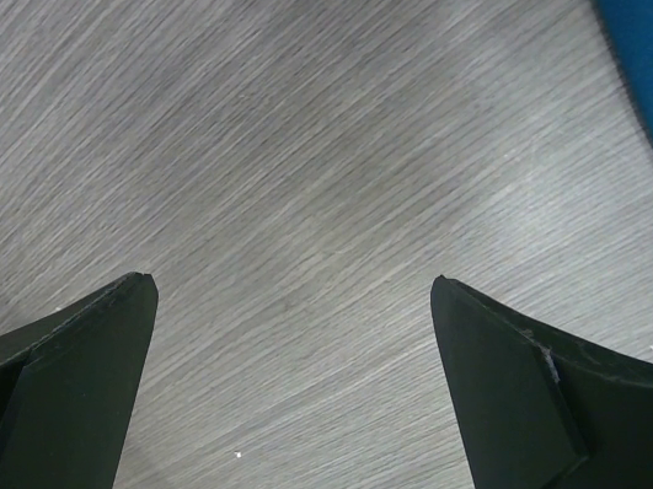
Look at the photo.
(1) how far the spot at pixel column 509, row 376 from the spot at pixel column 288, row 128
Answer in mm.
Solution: about 134 mm
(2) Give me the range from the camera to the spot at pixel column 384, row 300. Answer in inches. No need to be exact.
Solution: about 9 in
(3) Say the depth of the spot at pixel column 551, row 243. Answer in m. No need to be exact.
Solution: about 0.20 m
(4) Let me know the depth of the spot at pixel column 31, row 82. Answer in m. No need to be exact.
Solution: about 0.21 m
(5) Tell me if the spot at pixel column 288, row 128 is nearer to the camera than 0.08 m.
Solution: nope
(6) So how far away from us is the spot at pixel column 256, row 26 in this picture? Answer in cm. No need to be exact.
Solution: about 18 cm
